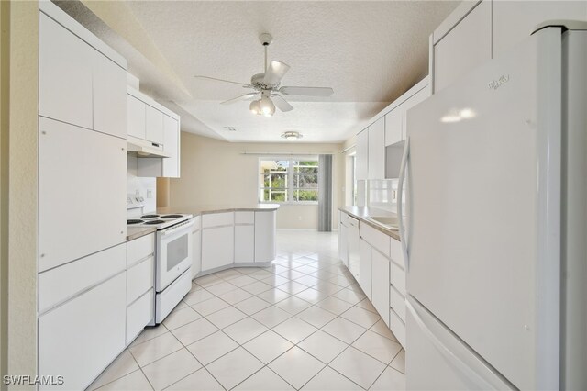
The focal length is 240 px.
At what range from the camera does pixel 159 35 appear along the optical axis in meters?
1.84

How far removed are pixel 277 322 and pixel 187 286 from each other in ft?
3.74

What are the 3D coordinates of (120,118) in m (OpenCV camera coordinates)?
(-1.21, -0.53, 1.67)

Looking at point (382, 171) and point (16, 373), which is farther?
point (382, 171)

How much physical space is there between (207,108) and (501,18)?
3533 millimetres

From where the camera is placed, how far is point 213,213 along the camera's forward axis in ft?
10.8

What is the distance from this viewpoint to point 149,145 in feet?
8.18

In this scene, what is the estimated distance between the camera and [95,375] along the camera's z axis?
144cm

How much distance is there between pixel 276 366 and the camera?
1.62 m

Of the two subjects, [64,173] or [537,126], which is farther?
[64,173]

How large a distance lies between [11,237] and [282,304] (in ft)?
6.79

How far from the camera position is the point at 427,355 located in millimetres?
1006

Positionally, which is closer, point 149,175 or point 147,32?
point 147,32

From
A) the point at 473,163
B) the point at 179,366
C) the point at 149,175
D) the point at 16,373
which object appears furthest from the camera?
the point at 149,175

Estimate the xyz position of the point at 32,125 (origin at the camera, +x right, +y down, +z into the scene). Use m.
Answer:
(-1.21, -0.33, 1.11)

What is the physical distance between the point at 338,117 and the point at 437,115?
3.30m

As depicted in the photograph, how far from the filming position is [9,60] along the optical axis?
1.01m

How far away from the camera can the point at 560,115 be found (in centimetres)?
57

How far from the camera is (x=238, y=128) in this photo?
16.4 ft

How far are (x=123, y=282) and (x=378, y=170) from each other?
2.80m

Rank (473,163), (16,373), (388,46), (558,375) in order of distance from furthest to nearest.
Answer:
(388,46) → (16,373) → (473,163) → (558,375)

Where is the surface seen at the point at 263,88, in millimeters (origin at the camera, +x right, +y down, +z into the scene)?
(-272, -977, 2186)

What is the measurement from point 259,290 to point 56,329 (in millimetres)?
1874
